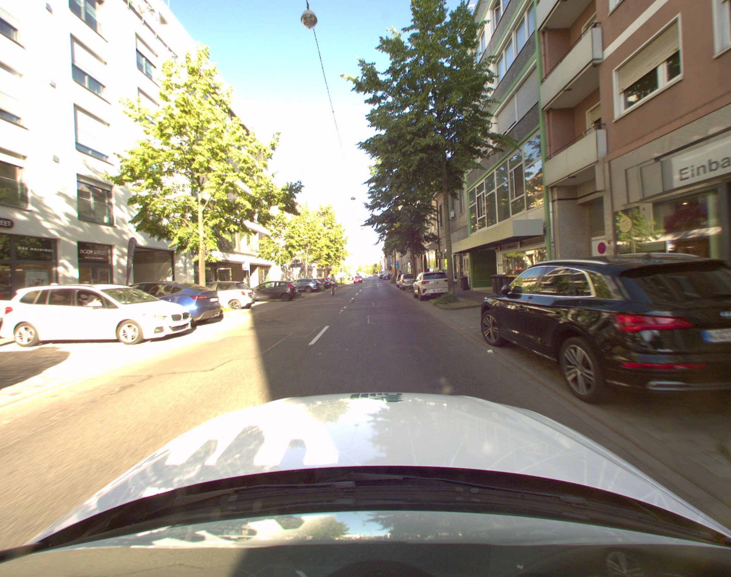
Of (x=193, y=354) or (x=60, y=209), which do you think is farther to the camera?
(x=60, y=209)

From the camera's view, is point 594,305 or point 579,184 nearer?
point 594,305

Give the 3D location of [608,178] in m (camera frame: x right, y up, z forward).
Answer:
(6.79, 3.04, 8.65)

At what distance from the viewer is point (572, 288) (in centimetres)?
396

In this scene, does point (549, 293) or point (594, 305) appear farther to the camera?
point (549, 293)

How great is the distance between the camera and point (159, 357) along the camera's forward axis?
6879 millimetres

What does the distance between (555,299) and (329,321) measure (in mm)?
7481

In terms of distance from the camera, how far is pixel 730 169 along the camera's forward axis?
5.53 meters

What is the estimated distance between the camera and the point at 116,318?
8.44 metres

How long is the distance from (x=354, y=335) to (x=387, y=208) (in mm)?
19085

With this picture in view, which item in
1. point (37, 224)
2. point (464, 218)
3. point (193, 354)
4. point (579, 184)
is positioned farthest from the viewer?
point (464, 218)

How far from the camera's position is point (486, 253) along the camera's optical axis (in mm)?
21083

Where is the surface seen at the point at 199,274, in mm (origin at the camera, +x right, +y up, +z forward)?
(-7314, 649, 14195)

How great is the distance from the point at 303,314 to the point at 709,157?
12.2m

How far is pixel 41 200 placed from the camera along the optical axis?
12.3 metres

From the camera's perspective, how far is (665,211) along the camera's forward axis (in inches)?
312

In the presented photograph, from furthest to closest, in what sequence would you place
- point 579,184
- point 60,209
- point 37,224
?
point 60,209 → point 37,224 → point 579,184

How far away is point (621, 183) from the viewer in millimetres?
7954

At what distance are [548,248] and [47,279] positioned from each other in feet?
63.4

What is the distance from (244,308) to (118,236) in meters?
7.41

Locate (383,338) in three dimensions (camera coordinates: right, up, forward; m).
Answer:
(0.42, -1.13, 7.47)

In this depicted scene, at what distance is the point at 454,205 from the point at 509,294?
71.7ft

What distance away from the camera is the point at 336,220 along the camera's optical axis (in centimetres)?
4603
